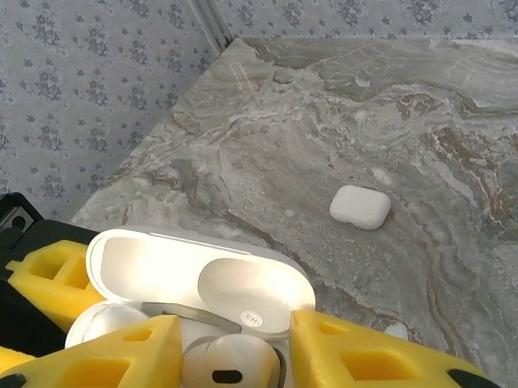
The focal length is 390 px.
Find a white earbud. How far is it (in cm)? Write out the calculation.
Position in the image: (234, 368)
Endpoints: (183, 370), (279, 370)
Size in pixels = 279 - 183 = 96 px
True size ≈ 2.2 cm
Depth = focal length × true size / size in pixels = 390 × 2.2 / 96 = 8.9 cm
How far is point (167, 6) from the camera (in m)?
0.76
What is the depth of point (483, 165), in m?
0.40
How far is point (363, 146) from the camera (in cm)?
48.6
